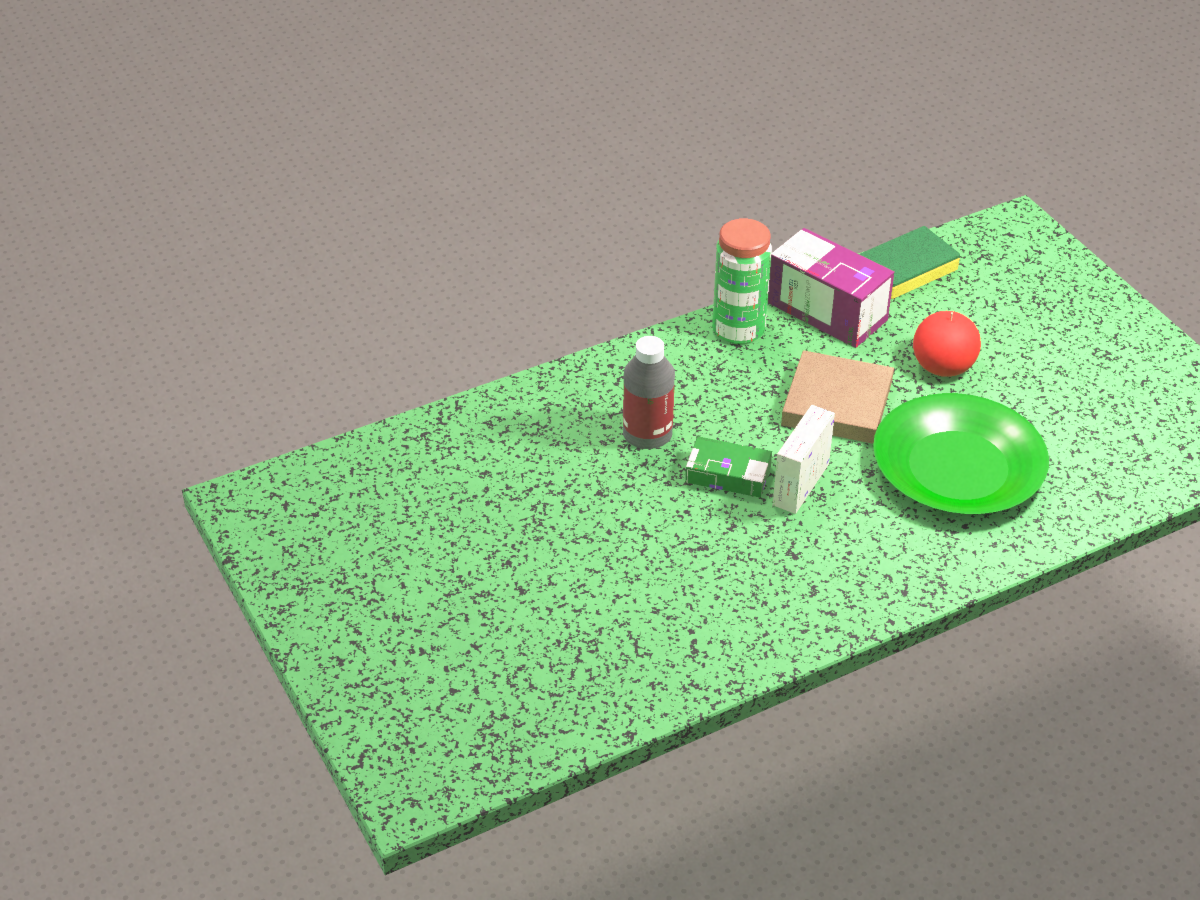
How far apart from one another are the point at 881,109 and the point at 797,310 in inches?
69.01

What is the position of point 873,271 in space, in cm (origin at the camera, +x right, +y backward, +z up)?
(31.3, -227.4, 20.4)

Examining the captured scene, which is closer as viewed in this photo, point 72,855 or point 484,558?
point 484,558

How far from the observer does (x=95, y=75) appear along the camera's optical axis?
13.257 ft

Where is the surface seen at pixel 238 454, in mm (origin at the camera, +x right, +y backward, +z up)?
(-590, -3242, -7)

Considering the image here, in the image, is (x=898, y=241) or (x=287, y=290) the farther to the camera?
(x=287, y=290)

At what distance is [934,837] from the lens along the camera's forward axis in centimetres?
270.5

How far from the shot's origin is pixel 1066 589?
3033 millimetres

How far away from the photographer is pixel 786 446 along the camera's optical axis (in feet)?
6.759

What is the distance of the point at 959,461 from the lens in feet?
7.053

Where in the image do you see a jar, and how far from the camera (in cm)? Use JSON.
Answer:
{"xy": [741, 281], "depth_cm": 222.4}

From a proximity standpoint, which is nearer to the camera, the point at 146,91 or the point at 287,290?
the point at 287,290

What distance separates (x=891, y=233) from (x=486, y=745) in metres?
2.025

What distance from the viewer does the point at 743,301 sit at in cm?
224.4

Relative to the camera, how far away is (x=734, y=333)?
2.278 metres

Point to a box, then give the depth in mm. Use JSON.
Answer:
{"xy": [803, 459], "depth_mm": 2049}

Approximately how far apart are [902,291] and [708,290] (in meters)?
1.211

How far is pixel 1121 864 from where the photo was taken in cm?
267.4

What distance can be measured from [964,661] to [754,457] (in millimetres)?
938
